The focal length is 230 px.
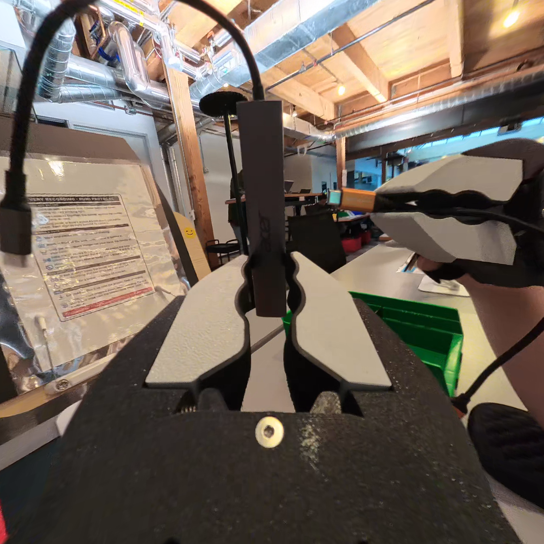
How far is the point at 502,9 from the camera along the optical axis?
10.780 ft

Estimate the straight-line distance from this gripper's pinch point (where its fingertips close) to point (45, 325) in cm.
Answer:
32.8

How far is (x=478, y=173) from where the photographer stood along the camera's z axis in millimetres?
137

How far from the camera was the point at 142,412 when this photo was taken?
5.6 cm

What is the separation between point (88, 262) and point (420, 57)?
20.614ft

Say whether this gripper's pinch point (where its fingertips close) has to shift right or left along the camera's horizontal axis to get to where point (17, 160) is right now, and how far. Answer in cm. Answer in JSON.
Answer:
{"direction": "left", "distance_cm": 12.5}

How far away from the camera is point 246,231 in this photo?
2137mm

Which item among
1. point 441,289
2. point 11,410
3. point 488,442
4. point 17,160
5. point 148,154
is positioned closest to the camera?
point 17,160

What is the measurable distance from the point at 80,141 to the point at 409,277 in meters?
1.180

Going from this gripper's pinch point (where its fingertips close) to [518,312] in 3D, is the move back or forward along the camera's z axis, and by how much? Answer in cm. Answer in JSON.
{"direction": "forward", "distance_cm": 7.5}

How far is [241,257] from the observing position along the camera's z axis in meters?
0.122

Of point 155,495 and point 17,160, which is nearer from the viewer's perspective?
point 155,495

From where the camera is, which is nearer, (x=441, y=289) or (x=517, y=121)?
(x=441, y=289)

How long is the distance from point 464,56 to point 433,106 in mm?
801

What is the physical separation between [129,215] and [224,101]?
6.137 feet

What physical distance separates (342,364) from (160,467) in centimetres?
5.0

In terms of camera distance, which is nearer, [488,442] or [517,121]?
[488,442]

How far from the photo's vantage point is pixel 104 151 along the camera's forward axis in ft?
1.432

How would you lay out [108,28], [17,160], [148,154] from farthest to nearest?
[148,154] → [108,28] → [17,160]

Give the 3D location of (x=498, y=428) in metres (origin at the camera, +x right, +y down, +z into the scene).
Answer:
(0.295, 0.204, 0.298)

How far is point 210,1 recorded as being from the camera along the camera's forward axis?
2.041 m

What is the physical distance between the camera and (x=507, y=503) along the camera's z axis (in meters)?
0.240

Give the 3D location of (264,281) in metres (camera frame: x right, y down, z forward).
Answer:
(-0.005, 0.006, 0.139)

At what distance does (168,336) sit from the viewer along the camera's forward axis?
0.248 ft

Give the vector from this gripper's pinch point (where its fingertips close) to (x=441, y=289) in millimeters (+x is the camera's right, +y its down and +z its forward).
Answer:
(638, 76, 716)

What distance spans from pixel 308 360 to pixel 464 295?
0.977 meters

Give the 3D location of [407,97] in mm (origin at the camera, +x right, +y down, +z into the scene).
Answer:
(2879, -3719, 4867)
